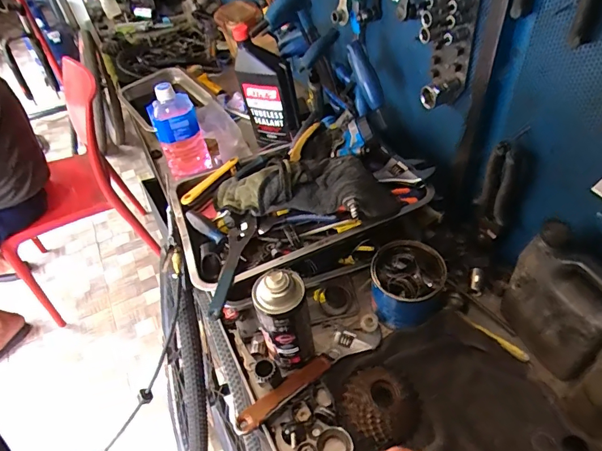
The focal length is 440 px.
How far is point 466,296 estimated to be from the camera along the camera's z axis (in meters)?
0.66

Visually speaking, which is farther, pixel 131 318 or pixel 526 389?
pixel 131 318

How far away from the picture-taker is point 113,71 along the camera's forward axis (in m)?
1.29

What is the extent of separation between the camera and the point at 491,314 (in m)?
0.64

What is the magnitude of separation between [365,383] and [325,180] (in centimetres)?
28.7

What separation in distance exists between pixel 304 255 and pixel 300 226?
0.228ft

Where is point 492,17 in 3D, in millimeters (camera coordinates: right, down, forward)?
(222, -241, 510)

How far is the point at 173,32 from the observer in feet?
4.66

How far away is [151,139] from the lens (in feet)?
3.40

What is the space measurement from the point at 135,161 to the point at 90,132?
0.71m

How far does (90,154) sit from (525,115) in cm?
166.4

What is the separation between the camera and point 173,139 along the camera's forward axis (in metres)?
0.81

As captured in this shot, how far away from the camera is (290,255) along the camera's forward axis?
623 millimetres

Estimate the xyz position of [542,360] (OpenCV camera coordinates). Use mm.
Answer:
(325, 182, 590)

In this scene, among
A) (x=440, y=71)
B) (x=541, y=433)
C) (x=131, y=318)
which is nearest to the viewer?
(x=541, y=433)

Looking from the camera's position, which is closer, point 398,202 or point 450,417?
point 450,417

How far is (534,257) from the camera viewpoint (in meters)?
0.52

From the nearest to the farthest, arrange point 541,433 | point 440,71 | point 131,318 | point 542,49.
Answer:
point 542,49
point 541,433
point 440,71
point 131,318

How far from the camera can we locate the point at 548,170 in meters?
0.53

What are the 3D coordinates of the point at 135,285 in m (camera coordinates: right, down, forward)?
(-0.680, 0.246, 1.805)

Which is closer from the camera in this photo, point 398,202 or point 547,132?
point 547,132

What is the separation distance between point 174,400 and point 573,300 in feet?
3.99

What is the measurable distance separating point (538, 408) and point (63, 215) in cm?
142.6
